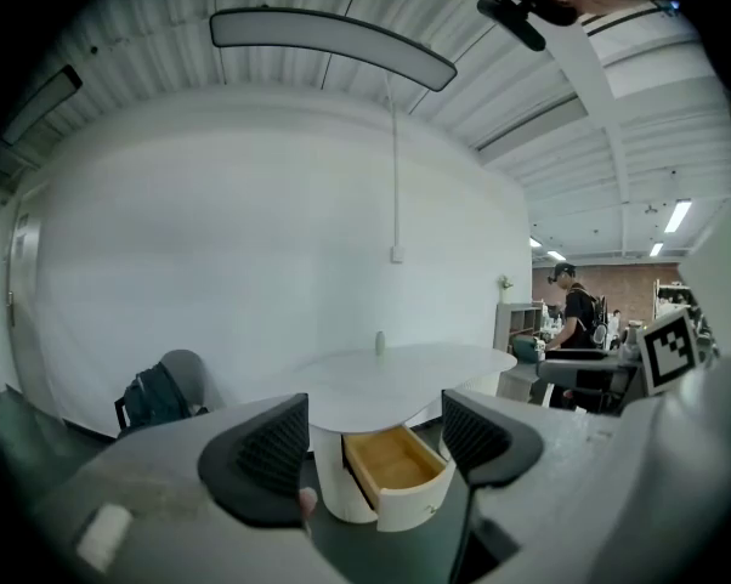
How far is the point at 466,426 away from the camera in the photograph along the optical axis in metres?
0.077

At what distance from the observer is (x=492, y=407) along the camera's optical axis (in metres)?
0.073

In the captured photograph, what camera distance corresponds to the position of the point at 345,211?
0.968m

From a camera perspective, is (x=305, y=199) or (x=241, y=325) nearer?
(x=241, y=325)

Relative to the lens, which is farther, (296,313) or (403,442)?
(296,313)

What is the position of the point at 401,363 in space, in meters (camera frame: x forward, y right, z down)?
(0.825, 0.170, 0.343)

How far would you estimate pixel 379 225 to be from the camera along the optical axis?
1.040m

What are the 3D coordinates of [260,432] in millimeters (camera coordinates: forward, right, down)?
(64, -48, 63)

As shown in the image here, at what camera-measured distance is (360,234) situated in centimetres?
100.0

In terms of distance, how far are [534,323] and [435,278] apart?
1547 millimetres

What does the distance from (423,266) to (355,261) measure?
17.95 inches

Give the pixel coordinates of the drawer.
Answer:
[396, 470]

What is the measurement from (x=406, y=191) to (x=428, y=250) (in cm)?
42.1

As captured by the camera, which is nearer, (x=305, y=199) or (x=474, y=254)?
(x=305, y=199)

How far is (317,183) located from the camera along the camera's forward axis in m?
0.912

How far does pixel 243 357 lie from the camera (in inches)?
31.24

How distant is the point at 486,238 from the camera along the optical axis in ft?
4.556

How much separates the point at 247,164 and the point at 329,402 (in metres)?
1.179
